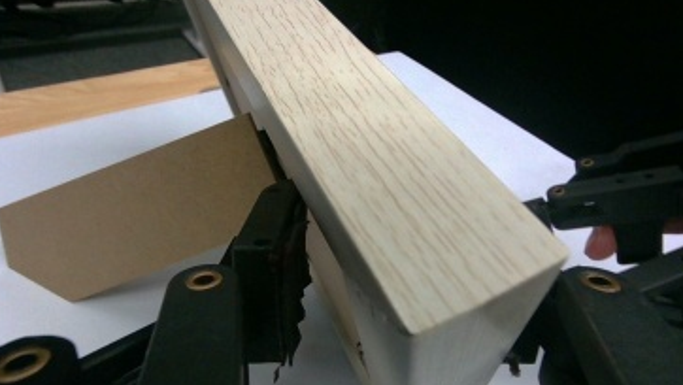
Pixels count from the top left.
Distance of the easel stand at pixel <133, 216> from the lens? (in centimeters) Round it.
around 20 cm
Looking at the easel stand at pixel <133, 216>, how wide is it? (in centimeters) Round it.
around 6 cm
